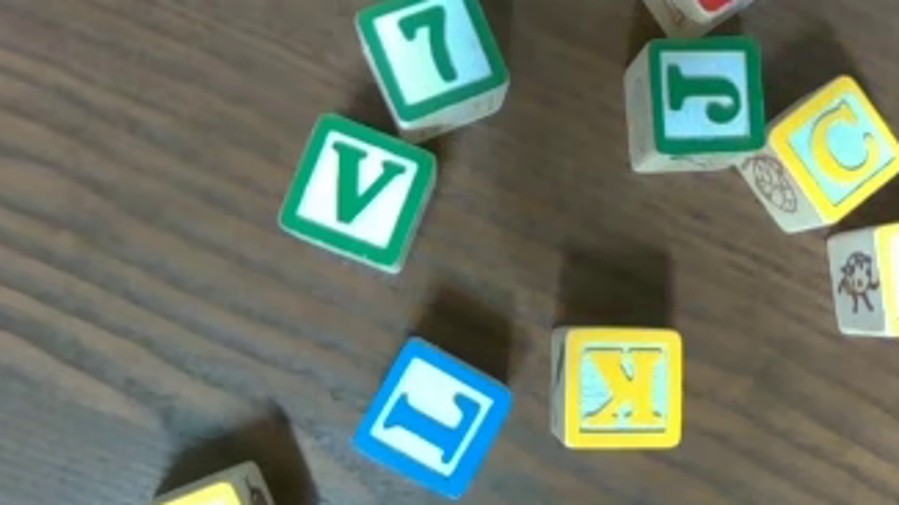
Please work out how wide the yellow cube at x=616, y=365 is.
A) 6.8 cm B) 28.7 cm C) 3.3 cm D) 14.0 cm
C
